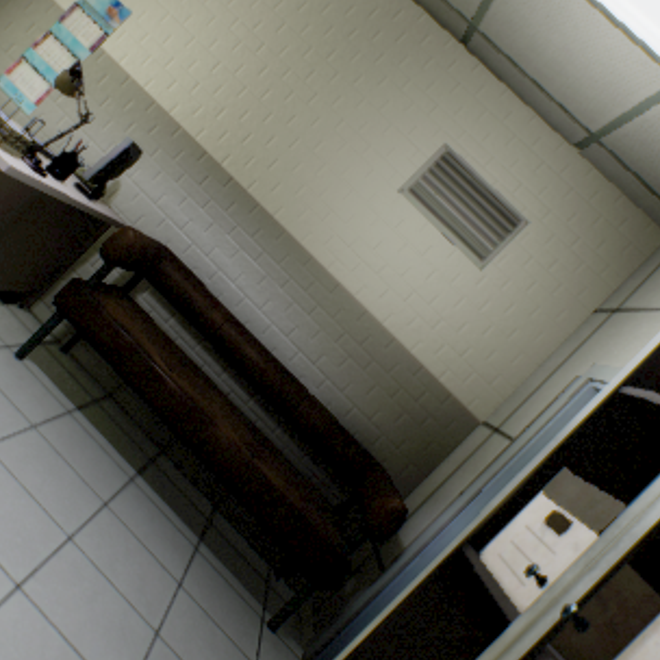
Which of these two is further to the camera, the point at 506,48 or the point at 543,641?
the point at 506,48

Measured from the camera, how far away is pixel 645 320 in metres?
3.84

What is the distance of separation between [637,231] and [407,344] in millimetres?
1637

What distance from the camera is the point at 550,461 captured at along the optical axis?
1.85 meters

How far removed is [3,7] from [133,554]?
3760 mm

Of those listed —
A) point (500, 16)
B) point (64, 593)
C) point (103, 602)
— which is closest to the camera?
point (64, 593)

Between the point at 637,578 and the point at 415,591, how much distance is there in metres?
0.53

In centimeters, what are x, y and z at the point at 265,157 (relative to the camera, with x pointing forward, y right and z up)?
(453, -44, 117)

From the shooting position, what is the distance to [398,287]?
4591 millimetres

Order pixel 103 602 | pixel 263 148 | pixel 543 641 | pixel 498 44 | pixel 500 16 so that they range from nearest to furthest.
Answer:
pixel 543 641 → pixel 103 602 → pixel 500 16 → pixel 498 44 → pixel 263 148

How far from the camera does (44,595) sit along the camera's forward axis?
2330 mm

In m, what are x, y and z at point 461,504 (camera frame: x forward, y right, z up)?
(3.79, 0.65, -0.88)

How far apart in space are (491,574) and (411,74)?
3.66 meters

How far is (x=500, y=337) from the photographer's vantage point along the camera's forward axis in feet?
15.2

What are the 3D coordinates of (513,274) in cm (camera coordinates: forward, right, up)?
(462, 116, 38)

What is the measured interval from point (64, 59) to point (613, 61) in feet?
11.1

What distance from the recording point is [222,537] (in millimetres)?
4247

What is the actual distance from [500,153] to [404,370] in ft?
5.09

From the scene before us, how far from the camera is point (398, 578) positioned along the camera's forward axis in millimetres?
3733

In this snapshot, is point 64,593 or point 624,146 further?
point 624,146

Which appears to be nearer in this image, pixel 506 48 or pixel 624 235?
pixel 506 48

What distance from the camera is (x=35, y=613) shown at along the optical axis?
87.6 inches

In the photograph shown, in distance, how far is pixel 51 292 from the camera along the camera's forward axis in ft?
14.7
